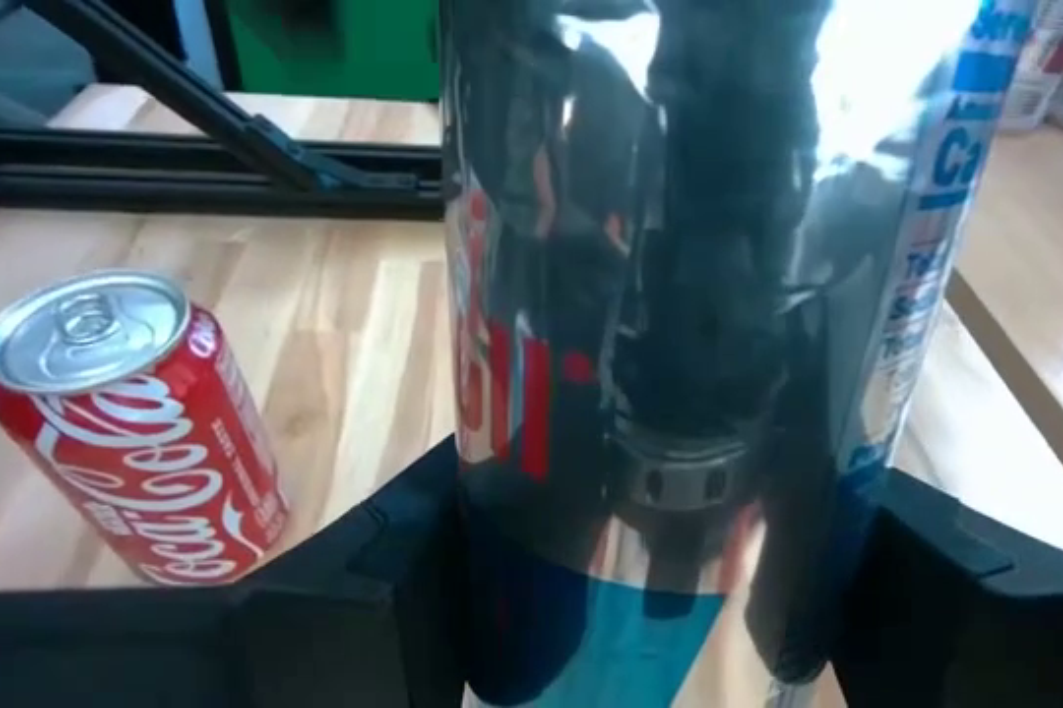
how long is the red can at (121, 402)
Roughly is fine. Around 125 mm long.
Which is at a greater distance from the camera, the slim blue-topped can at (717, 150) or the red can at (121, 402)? The farther one is the red can.
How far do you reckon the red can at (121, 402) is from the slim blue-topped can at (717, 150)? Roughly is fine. 204 mm
